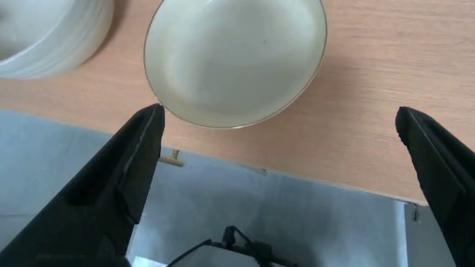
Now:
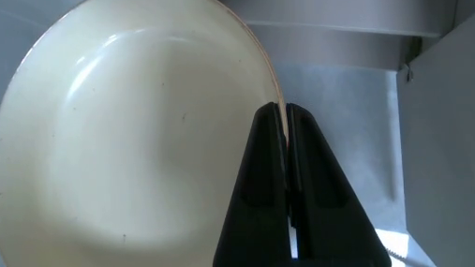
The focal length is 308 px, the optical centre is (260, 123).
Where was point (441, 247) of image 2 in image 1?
out of view
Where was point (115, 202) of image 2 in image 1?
out of view
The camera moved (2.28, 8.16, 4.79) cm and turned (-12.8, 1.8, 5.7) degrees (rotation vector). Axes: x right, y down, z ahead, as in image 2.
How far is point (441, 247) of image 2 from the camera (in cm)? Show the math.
Match in image 1: out of view, so can't triangulate
Estimated depth ≈ 48.8 cm
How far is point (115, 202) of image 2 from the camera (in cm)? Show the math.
Match in image 1: out of view, so can't triangulate
Estimated depth ≈ 16.5 cm
